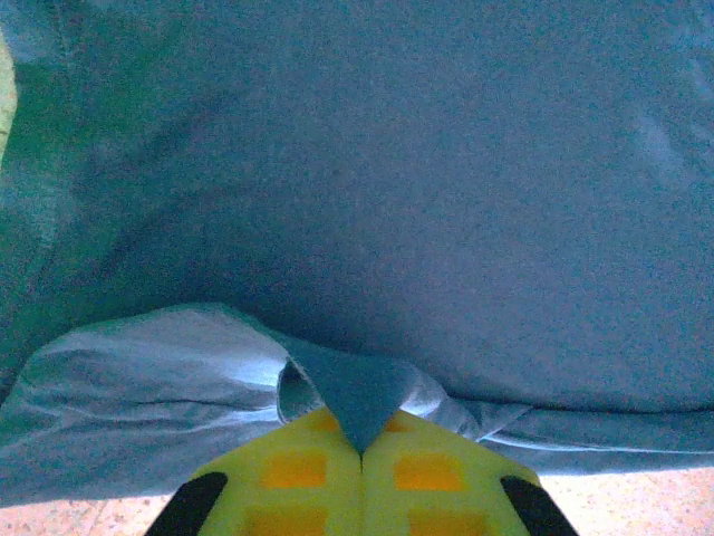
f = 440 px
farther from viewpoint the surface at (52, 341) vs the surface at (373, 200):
The surface at (373, 200)
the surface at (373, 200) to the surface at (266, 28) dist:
9 cm
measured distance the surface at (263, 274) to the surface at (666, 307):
30 cm
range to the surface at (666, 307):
32 cm
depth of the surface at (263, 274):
22 cm
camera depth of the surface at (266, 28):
20 cm
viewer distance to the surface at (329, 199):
22 cm
